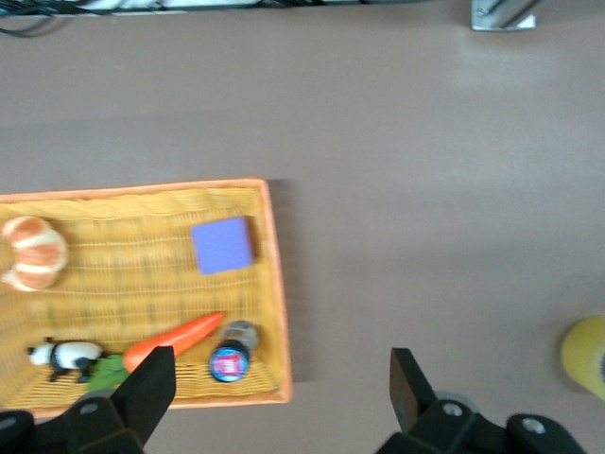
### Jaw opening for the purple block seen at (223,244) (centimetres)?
Around 6.7 centimetres.

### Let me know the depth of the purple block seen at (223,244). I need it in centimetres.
Around 43.6 centimetres.

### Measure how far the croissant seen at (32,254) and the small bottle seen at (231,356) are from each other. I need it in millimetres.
Around 279 millimetres.

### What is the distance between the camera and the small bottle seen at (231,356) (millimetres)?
Around 426 millimetres.

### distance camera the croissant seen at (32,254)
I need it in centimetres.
Around 45.1 centimetres.

